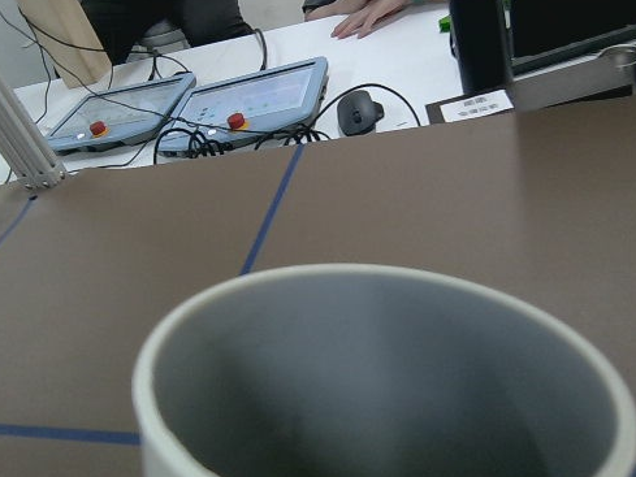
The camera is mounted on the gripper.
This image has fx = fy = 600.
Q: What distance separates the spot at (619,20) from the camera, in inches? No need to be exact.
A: About 26 inches
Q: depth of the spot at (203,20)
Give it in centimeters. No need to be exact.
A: About 160 centimeters
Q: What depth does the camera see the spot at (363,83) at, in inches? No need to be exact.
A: About 41 inches
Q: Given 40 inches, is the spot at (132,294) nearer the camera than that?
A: Yes
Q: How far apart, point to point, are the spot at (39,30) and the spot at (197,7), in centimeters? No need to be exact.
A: About 42 centimeters
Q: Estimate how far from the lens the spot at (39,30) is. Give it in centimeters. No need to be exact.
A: About 143 centimeters
